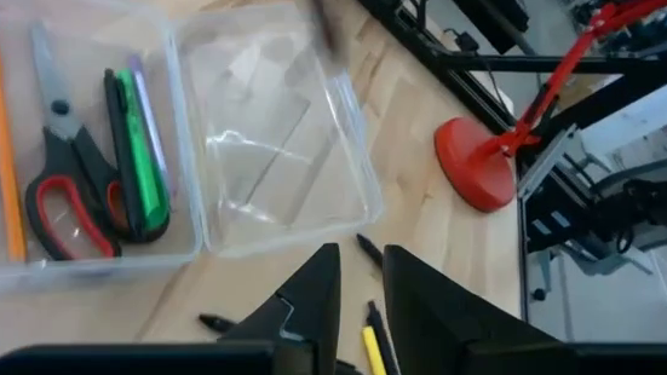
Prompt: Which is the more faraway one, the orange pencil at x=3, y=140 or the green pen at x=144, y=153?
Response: the green pen

